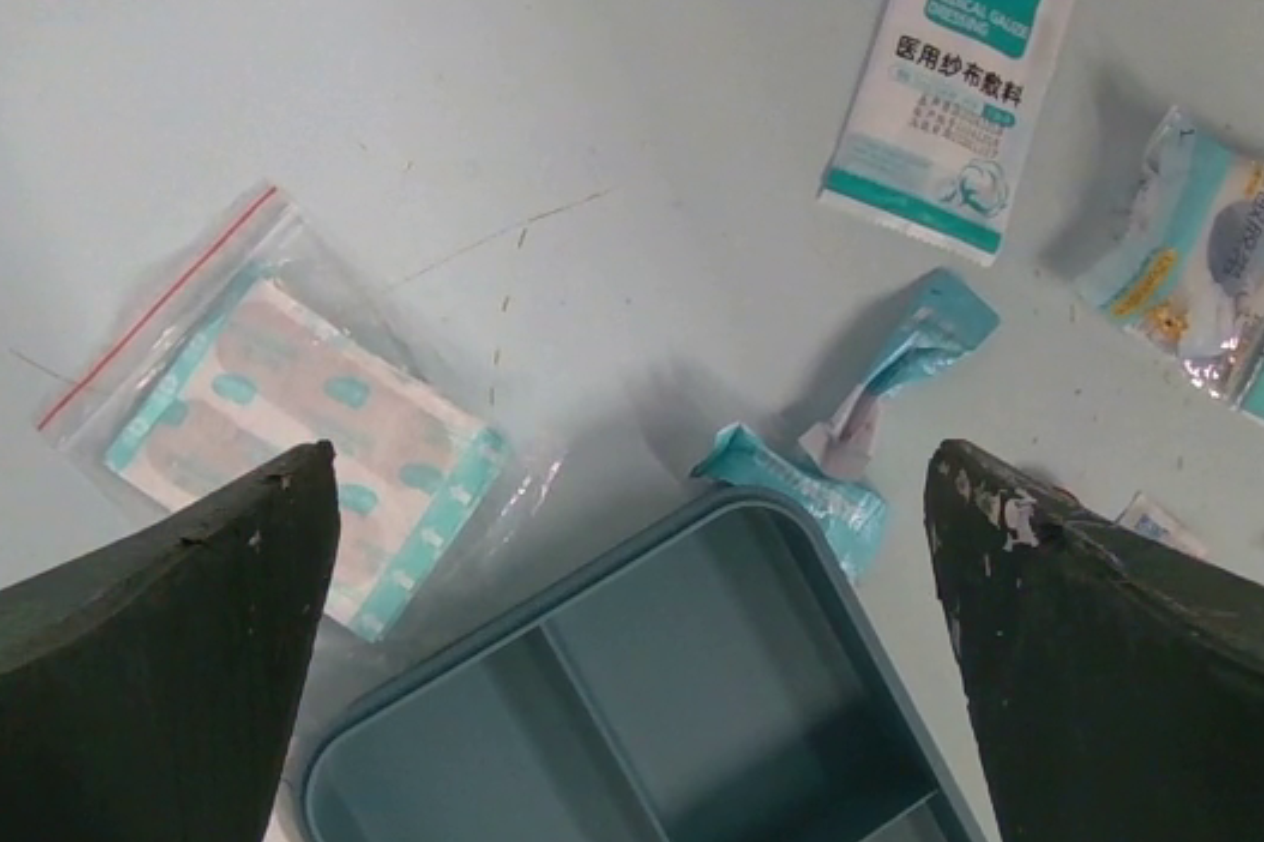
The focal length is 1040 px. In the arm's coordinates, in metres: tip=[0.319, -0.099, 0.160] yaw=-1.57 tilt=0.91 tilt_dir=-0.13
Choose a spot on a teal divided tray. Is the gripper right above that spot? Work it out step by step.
Teal divided tray: pixel (655, 752)
Going straight down, the gripper lands at: (548, 417)
Offset right in the image ≈ 0.031 m
Offset up in the image ≈ -0.099 m
Image right, in the arm's axes = (cos(yaw), sin(yaw)) = (cos(-1.57), sin(-1.57)) = (0.001, -1.000)
Image up, in the arm's axes = (-sin(yaw), cos(yaw)) = (1.000, 0.001)
Move = offset right * image right + offset up * image up = 0.031 * (0.001, -1.000) + (-0.099) * (1.000, 0.001) = (-0.099, -0.031) m
Target = tip + move = (0.319, -0.099) + (-0.099, -0.031) = (0.220, -0.130) m
Distance to move = sqrt((-0.099)^2 + (-0.031)^2) = 0.104 m
Lined up (within 0.02 m)? 0.104 >= 0.02, so no
